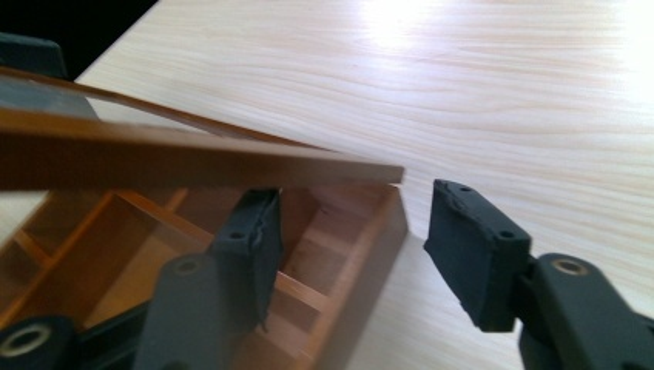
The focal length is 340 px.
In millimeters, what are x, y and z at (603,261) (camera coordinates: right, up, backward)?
(141, -39, -169)

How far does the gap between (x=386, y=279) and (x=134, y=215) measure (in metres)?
0.190

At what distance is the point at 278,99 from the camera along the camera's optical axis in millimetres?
317

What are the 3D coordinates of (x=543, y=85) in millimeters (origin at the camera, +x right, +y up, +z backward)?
(153, 70, -234)

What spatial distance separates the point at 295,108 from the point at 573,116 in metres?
0.208

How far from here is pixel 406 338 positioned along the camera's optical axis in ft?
0.589

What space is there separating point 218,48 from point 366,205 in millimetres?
310

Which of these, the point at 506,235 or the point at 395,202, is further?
the point at 395,202

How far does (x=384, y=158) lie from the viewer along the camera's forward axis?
0.801 ft

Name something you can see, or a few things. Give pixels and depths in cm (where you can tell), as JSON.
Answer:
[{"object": "compartmented wooden box", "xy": [324, 255], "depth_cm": 21.7}, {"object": "lid", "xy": [193, 158]}]

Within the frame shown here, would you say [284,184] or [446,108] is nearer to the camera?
[284,184]

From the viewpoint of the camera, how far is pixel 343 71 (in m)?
0.309

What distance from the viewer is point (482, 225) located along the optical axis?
7.6 cm

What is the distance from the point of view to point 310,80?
317mm

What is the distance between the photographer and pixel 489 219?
78 millimetres

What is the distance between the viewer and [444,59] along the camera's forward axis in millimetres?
277

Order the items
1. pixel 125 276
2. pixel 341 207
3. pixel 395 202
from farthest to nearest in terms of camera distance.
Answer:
pixel 125 276 > pixel 341 207 > pixel 395 202
